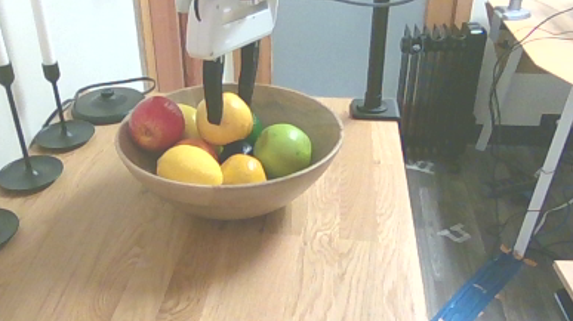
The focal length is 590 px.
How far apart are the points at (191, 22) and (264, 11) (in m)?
0.155
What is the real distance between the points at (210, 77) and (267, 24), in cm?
13.7
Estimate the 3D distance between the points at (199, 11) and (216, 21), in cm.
2.6
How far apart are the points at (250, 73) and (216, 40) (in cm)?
14.0
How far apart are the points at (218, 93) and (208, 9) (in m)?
0.122
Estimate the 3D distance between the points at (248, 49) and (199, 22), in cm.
15.0
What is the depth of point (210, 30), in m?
0.694
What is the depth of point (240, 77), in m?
0.851
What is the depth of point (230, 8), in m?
0.729
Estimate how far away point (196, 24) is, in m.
0.698
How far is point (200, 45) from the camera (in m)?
0.702
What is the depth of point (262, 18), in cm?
81.4
